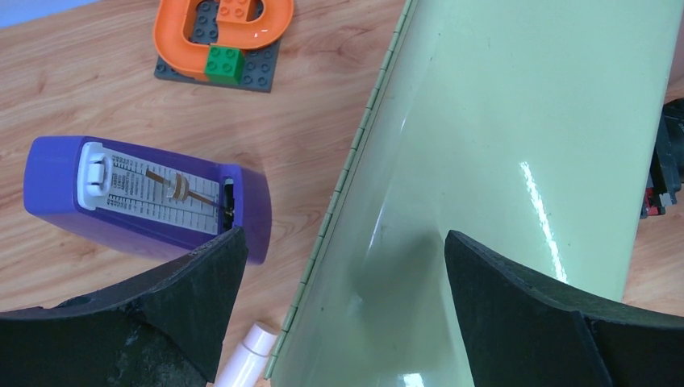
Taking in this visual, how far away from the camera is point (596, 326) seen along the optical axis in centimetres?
6.1

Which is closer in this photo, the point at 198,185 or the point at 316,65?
the point at 198,185

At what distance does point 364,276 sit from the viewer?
14.7 cm

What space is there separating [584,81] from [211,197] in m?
0.255

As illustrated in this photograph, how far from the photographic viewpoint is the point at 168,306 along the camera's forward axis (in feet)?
0.278

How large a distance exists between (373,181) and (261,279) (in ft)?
0.766

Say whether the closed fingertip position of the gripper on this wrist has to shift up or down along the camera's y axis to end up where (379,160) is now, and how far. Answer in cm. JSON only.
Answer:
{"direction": "up", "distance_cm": 3.4}

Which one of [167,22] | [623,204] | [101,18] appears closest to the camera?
[623,204]

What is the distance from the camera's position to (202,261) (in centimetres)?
10.5

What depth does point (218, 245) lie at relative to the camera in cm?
12.0

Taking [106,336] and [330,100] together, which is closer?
[106,336]

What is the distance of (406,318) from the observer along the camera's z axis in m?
0.150

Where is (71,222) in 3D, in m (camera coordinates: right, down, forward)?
(-0.142, 0.013, 0.176)

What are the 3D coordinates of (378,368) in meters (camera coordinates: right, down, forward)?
(0.013, 0.073, 0.148)

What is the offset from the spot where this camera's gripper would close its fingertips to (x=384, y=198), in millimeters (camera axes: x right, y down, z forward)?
(17, -17, 2)

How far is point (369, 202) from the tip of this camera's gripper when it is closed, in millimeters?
18

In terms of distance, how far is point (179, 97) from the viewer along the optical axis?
38.0cm

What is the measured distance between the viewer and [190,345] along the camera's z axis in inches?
3.83

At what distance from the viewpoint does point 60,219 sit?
169 mm

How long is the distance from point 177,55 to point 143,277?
0.339 m

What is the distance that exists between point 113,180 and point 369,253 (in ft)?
0.448

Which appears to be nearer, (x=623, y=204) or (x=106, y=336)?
(x=106, y=336)

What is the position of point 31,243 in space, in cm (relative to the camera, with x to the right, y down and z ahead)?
(-32.4, 4.7, 35.2)

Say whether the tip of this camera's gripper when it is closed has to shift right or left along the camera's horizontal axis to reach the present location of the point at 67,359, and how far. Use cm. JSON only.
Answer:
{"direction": "left", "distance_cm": 4.4}

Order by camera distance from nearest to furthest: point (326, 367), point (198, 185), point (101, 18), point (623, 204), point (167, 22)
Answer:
point (326, 367)
point (623, 204)
point (198, 185)
point (167, 22)
point (101, 18)

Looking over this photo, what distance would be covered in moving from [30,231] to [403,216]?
40.5 cm

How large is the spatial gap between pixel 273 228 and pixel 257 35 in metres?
0.204
